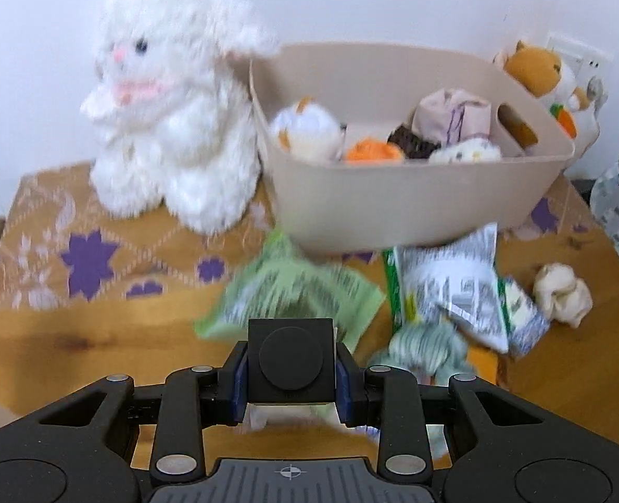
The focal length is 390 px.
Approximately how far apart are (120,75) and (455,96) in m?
0.366

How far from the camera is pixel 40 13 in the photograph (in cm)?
25.7

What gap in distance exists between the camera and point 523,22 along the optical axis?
38.3 centimetres

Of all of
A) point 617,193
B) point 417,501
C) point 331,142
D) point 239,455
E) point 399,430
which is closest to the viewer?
point 417,501

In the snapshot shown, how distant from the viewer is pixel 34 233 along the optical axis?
0.340 m

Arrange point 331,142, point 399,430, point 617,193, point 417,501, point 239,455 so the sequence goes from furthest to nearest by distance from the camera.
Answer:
point 617,193 → point 331,142 → point 239,455 → point 399,430 → point 417,501

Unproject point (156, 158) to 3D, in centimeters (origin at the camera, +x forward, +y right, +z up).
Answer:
(31.2, -13.1, 8.1)

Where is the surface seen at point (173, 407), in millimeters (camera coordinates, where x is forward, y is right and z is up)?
(80, -31, -35)

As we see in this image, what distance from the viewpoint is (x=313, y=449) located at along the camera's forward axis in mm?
252

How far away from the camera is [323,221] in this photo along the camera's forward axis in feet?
0.989

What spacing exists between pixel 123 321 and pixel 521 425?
305mm

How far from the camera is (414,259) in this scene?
0.305 metres

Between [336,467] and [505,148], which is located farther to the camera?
[505,148]

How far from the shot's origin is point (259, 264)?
0.283 meters

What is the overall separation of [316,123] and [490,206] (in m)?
0.179

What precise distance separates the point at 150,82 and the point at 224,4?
0.082 metres

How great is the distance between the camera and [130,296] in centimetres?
31.1

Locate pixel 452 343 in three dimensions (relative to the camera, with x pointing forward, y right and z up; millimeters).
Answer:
(237, 93, -59)

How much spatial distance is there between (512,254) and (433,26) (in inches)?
10.74

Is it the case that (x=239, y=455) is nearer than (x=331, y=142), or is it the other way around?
(x=239, y=455)

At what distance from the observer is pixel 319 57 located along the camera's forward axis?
0.379 m

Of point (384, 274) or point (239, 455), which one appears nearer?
point (239, 455)

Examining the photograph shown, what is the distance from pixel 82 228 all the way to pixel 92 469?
0.361 meters
